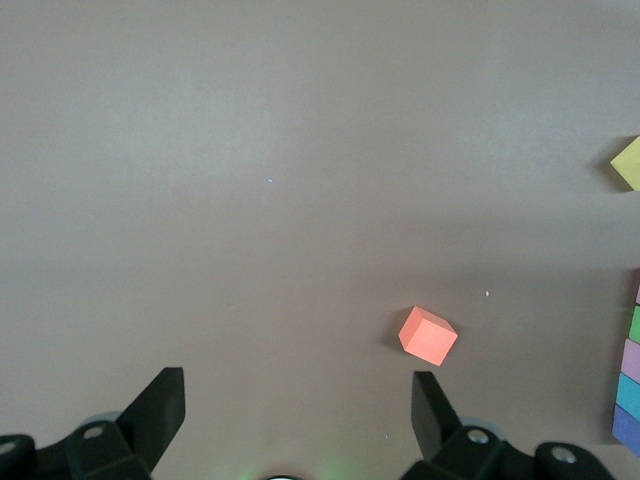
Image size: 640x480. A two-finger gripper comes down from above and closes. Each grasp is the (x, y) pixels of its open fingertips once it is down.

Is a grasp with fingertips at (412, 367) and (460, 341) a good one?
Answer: No

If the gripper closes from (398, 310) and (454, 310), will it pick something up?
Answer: No

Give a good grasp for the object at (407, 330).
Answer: [[416, 358], [438, 310]]

